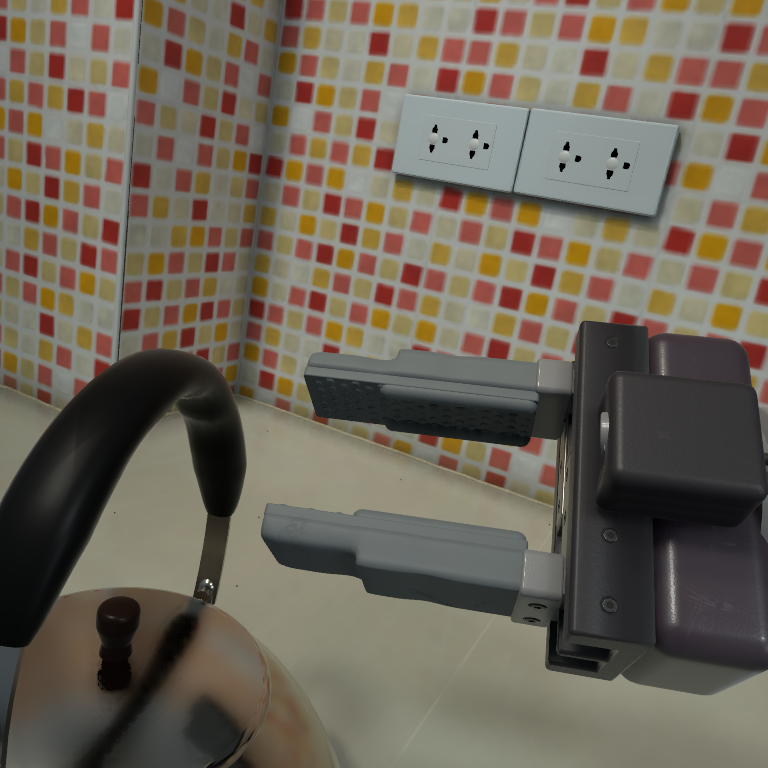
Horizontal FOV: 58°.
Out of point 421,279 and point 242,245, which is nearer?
point 421,279

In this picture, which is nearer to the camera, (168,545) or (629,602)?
(629,602)

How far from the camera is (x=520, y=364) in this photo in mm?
217

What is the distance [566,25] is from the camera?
0.564 m

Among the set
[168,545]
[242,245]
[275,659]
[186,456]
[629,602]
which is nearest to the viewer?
[629,602]

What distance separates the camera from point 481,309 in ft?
2.097

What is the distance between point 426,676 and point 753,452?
27.7 centimetres

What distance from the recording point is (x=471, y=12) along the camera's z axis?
59.7cm

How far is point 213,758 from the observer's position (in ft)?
0.614

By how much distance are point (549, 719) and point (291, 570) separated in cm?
18.7

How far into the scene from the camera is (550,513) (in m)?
0.628

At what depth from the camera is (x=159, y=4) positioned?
551 mm

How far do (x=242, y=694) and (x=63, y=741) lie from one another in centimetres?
5.0

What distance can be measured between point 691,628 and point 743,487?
36 mm

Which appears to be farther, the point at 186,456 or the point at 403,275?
the point at 403,275

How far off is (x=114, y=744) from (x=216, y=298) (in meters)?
0.571

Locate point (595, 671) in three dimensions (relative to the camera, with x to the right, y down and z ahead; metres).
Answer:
(0.060, 0.081, 0.195)

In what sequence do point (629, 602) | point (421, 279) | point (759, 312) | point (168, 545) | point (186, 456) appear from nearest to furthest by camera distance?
point (629, 602) → point (168, 545) → point (759, 312) → point (186, 456) → point (421, 279)

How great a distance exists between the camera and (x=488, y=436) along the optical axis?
0.231 meters

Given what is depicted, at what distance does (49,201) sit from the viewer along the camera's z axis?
61.6 centimetres

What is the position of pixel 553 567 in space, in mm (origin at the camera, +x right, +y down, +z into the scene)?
(45, 48, 181)

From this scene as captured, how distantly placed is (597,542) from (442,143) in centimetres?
51.2

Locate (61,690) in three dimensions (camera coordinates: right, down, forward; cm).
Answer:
(-9.0, 8.5, 19.2)
